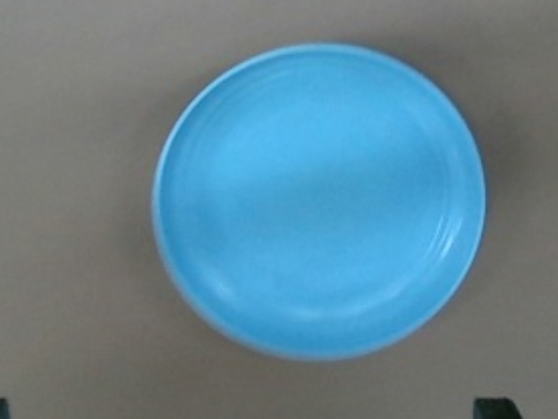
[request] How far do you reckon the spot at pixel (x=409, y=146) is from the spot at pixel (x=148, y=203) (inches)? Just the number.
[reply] 6.5
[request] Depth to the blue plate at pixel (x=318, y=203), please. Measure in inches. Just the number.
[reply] 19.2
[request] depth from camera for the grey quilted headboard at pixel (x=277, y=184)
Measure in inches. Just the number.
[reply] Not in view.
